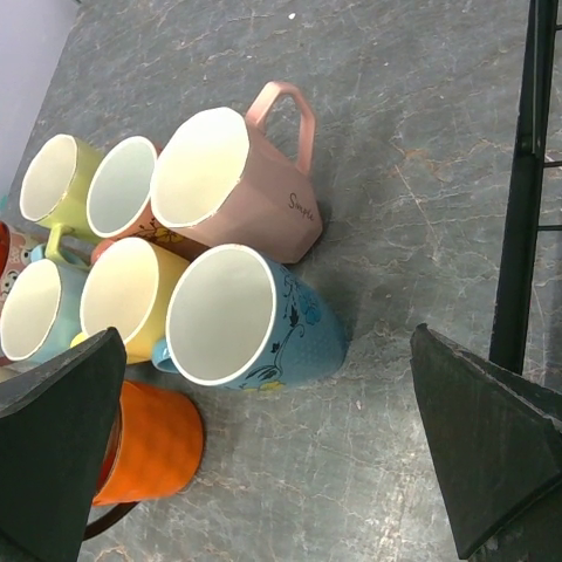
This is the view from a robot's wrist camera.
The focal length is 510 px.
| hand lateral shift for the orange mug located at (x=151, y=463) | Left: 81 millimetres |
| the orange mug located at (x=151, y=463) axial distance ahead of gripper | 42 millimetres |
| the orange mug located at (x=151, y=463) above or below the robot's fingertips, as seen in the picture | Below |
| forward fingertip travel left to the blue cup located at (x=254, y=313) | 104 millimetres |
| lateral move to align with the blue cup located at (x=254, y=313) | Left: 9 millimetres |
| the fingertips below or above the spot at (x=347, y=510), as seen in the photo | Above |
